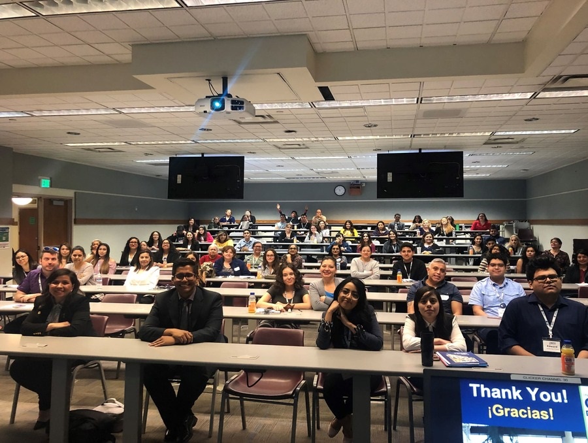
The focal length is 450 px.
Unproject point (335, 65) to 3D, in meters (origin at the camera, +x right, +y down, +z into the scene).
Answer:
(0.45, -1.70, 4.91)

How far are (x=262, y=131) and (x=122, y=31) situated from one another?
4.04 m

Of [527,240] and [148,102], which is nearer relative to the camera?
[148,102]

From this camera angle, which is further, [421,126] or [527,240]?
[527,240]

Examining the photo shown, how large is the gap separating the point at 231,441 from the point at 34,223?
10.4m

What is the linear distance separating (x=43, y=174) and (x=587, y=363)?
39.1ft

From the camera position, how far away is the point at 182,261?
3432mm

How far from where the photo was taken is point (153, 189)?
651 inches

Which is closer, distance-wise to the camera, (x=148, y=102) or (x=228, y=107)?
(x=228, y=107)

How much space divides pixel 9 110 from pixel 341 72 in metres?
5.04

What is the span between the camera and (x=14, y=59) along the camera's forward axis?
5.16 meters

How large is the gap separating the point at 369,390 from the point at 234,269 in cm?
501

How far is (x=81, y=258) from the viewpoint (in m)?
6.32

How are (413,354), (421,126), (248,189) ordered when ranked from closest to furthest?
(413,354) < (421,126) < (248,189)

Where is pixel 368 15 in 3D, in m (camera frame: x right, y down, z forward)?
(0.66, -1.82, 3.98)

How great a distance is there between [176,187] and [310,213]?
9.33 m

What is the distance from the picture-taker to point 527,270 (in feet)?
10.7

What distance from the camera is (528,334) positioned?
315 cm

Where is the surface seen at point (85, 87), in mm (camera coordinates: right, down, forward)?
(-2503, -1607, 5422)

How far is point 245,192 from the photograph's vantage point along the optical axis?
19375mm

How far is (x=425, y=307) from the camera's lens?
3229mm

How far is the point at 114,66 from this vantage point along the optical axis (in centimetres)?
539

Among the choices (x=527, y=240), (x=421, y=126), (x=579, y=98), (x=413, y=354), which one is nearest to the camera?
(x=413, y=354)
